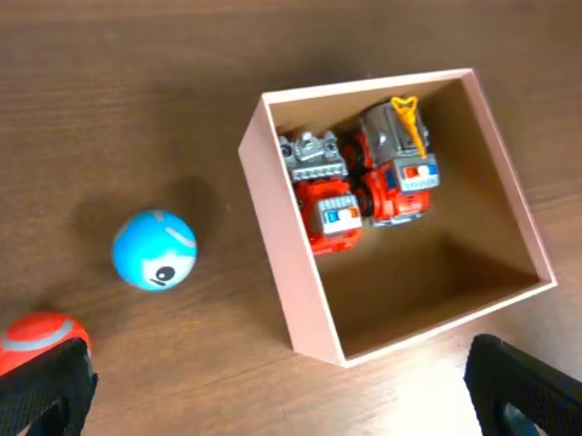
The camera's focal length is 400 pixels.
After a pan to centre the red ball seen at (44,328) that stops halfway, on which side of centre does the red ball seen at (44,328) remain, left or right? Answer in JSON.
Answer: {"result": "left"}
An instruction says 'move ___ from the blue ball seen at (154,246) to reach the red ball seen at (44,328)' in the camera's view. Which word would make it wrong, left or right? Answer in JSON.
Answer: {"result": "right"}
